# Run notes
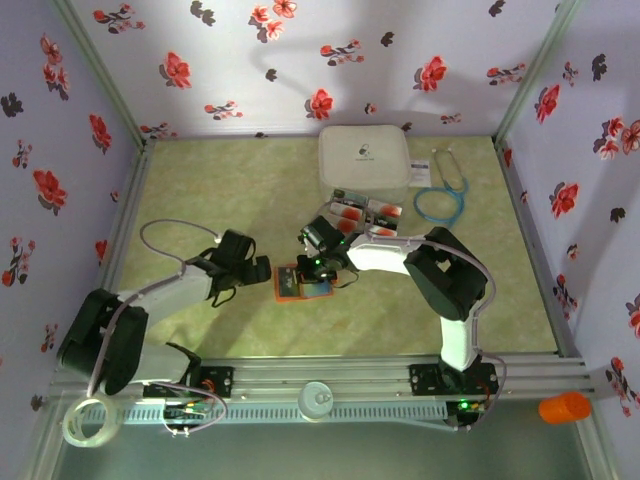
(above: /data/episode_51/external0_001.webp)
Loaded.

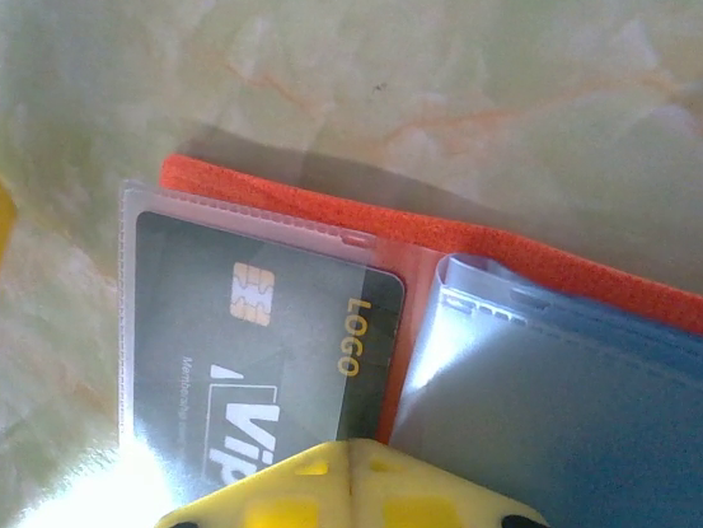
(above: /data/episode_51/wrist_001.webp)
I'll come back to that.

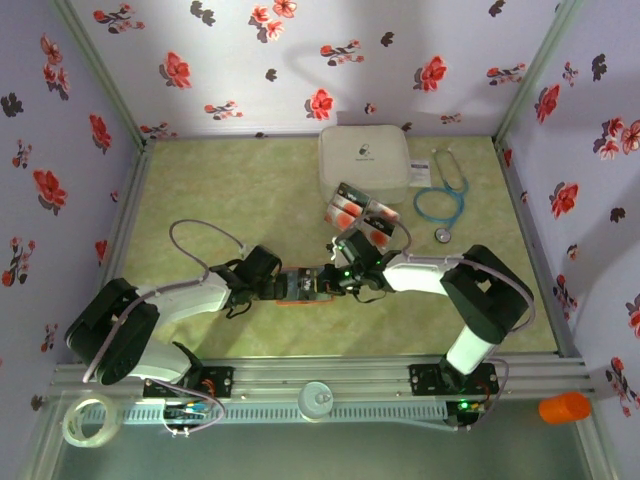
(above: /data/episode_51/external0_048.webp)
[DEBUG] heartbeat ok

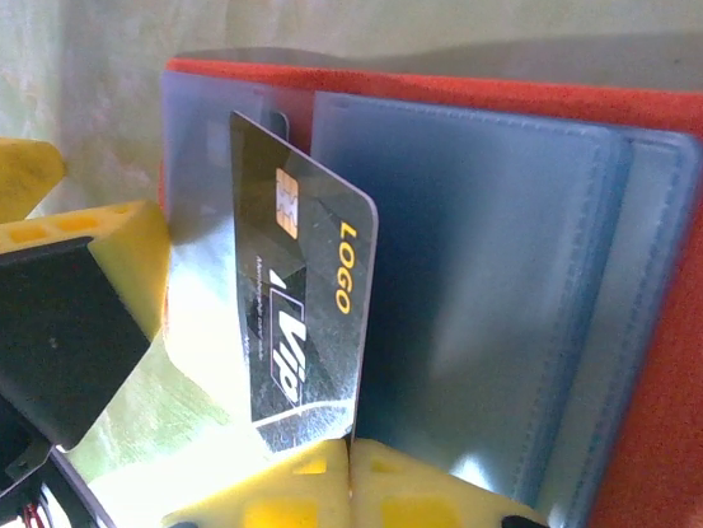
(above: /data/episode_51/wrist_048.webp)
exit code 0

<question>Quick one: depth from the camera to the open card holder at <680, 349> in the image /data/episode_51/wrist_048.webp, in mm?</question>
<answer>73 millimetres</answer>
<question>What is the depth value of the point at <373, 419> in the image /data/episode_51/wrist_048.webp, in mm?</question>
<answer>112 millimetres</answer>
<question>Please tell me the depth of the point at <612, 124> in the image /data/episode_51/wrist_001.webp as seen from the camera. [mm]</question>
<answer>69 millimetres</answer>
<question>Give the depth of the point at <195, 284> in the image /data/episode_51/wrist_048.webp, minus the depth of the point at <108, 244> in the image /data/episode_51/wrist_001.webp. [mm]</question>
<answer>21 millimetres</answer>
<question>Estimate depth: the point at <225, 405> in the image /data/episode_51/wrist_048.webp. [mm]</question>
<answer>162 millimetres</answer>
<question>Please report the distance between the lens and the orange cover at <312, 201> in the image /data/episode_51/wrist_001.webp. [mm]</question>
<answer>93 millimetres</answer>
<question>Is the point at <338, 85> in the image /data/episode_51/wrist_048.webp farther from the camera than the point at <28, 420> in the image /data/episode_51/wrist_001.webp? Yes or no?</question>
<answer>No</answer>
